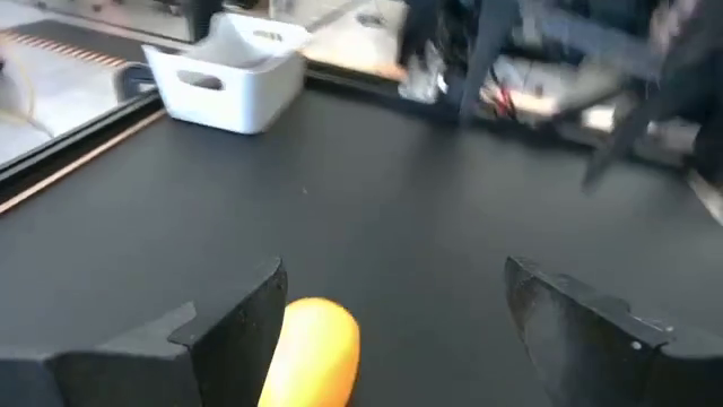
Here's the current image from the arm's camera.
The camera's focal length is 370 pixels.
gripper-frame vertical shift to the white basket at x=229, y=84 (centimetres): up by 4.6
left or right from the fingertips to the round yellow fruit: left
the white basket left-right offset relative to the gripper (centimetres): left by 16.1
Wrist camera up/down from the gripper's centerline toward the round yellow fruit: down
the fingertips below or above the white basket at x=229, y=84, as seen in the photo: below
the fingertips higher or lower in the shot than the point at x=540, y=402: higher
